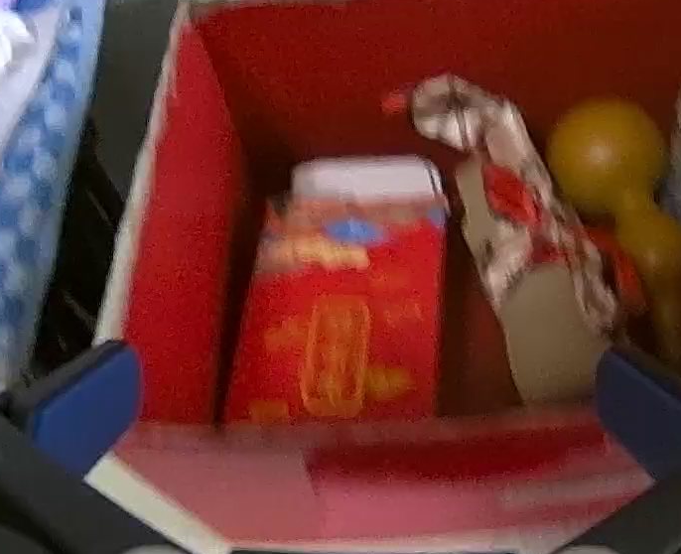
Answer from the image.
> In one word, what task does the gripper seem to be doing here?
Picking
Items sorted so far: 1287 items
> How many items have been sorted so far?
So far, 1287 items have been sorted.
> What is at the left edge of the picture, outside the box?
A blue and white patterned cloth
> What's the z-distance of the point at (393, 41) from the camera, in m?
0.309 metres.
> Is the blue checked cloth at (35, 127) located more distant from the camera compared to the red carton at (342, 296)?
Yep.
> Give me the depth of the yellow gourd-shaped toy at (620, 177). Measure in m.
0.311 metres.
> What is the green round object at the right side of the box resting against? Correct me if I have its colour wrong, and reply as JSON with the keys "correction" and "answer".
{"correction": "The round object is yellow, not green.", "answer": "It is up against another yellow rounded shape just below it."}
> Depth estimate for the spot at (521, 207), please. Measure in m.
0.306 metres.
